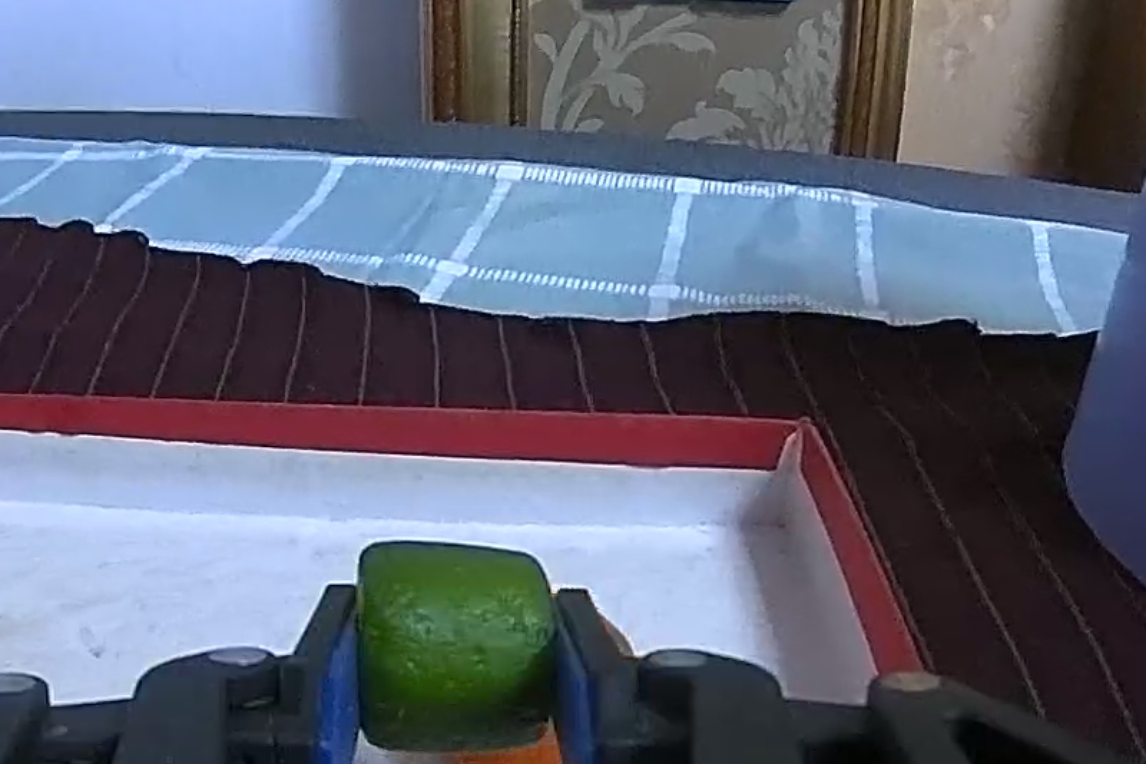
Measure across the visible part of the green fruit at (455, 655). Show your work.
True span: about 2.6 cm
Edge pixels: (455, 545), (455, 750)
Span in pixels = 750 - 545 = 205 px
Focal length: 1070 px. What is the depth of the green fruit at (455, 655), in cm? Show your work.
Depth = focal length * true span / span in pixels = 1070 * 2.6 / 205 = 13.6 cm
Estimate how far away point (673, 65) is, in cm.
83.8
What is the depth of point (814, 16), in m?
0.824
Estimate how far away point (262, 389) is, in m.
0.352
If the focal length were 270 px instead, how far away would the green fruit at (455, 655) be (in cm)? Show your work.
Depth = focal length * true span / span in pixels = 270 * 2.6 / 205 = 3.4 cm
